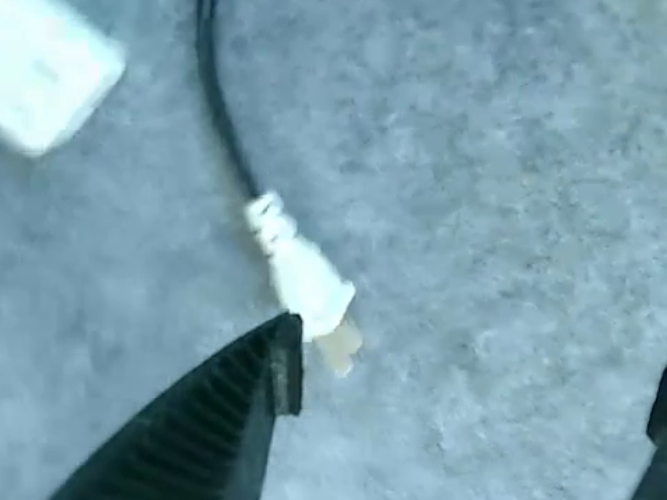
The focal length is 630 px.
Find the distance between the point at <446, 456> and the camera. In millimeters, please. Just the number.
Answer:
206
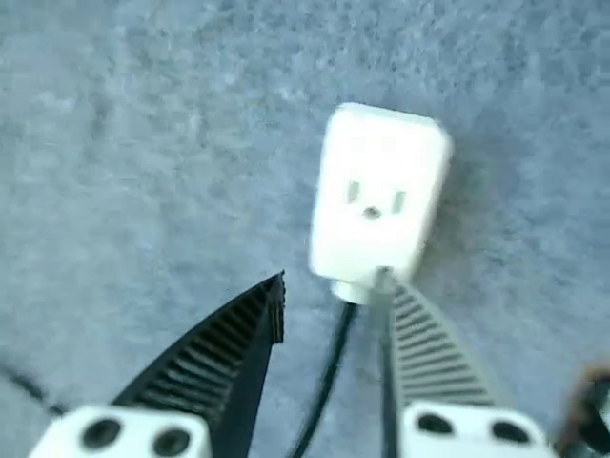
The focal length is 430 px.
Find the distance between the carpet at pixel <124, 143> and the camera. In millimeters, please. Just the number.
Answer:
145
